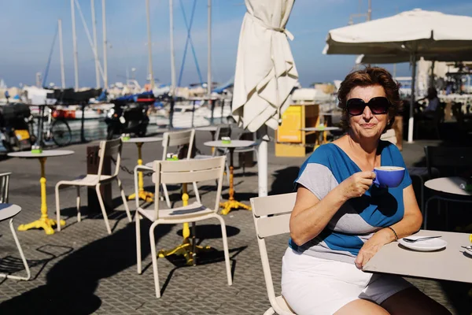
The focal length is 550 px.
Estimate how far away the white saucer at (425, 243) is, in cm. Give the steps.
Opposite edges: (398, 243), (447, 243)
True size ≈ 20.3 cm
Size in pixels = 447 - 398 = 49 px
Distance = focal length * true size / size in pixels = 550 * 20.3 / 49 = 227.9 cm
